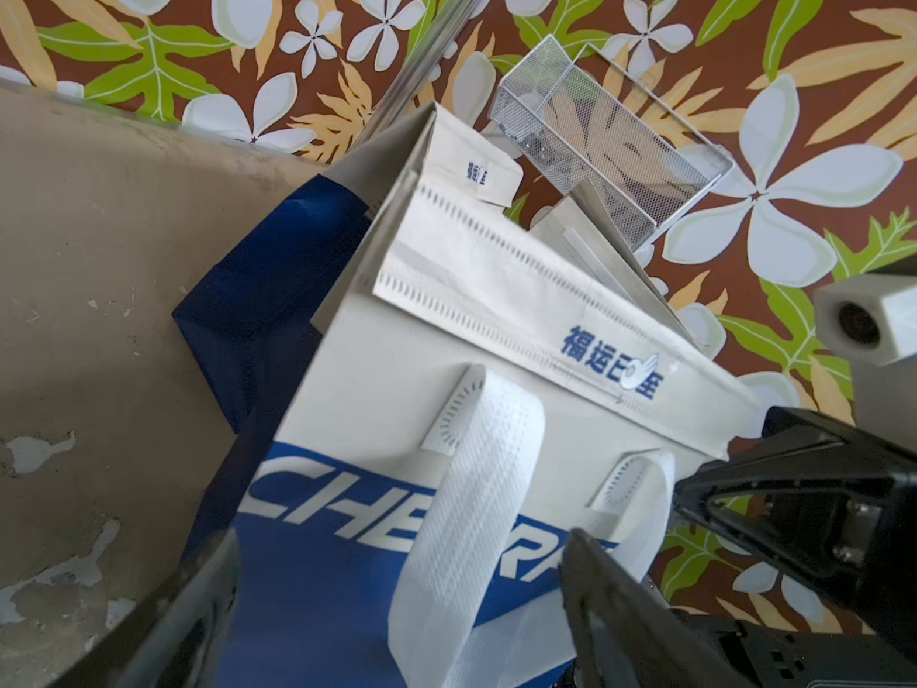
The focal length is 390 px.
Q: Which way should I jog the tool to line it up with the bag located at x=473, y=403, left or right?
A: Confirmed: right.
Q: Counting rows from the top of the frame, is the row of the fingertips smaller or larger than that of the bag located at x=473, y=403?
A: The row number is larger for the fingertips.
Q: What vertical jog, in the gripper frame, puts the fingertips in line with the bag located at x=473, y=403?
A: Move 0.8 inches up.
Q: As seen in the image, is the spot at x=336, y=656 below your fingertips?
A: Yes.
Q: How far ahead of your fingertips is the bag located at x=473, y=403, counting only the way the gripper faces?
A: I'd say 1.1 inches.
